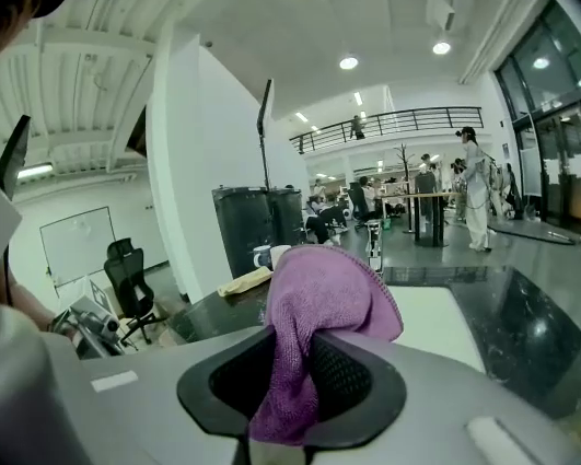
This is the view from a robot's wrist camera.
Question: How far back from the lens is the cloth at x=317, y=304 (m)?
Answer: About 0.096 m

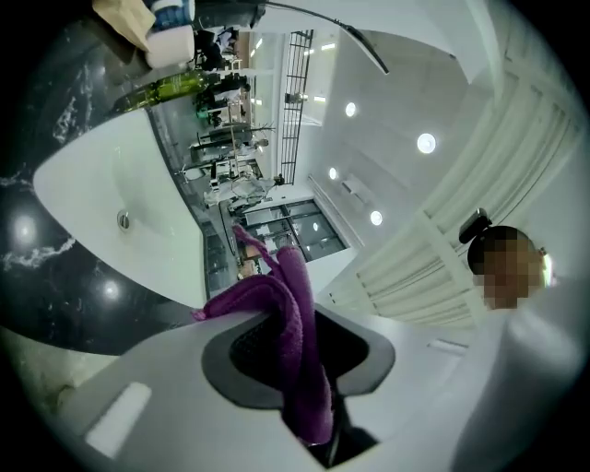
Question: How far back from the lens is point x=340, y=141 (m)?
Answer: About 4.940 m

